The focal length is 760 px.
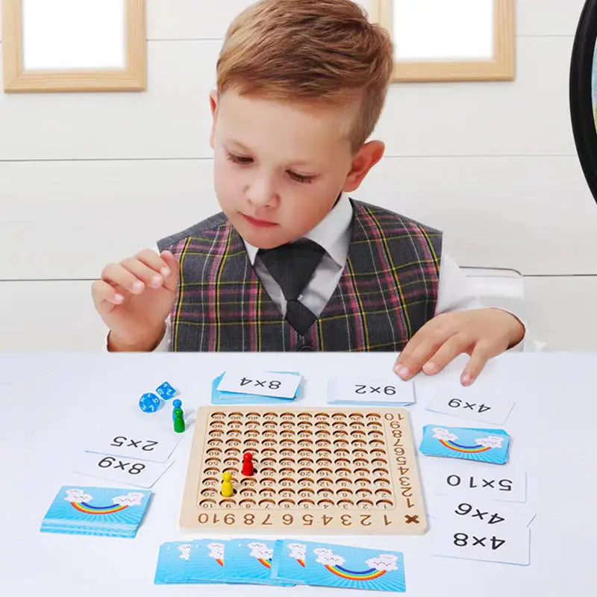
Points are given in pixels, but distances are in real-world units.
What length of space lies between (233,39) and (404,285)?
1.33ft

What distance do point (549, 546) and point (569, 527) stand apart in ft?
0.09

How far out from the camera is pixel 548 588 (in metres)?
0.41

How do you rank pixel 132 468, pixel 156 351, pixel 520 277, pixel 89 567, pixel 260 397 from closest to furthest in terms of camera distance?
1. pixel 89 567
2. pixel 132 468
3. pixel 260 397
4. pixel 156 351
5. pixel 520 277

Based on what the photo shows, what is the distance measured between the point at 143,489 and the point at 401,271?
2.07ft

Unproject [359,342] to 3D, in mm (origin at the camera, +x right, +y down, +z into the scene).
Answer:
(82, 59, 1034)

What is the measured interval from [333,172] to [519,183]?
16.8 inches

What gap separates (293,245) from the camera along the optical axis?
3.44 ft

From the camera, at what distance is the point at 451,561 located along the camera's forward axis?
17.1 inches

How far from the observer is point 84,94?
1.22m

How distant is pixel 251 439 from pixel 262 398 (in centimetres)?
8

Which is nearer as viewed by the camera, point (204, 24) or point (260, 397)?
point (260, 397)

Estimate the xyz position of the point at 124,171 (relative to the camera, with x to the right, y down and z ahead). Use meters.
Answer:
(-0.29, -0.21, 1.28)

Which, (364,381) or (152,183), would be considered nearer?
(364,381)

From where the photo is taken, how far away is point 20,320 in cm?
138

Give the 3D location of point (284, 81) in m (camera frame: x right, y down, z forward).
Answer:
(-0.02, -0.26, 0.92)

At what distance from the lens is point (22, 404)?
638 mm

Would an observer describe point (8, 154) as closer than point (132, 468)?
No

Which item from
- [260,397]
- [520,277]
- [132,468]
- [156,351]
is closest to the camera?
[132,468]

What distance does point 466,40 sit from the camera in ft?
3.93

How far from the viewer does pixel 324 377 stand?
0.70 m

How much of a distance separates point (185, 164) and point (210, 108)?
0.10 metres

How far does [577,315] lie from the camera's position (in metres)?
1.35
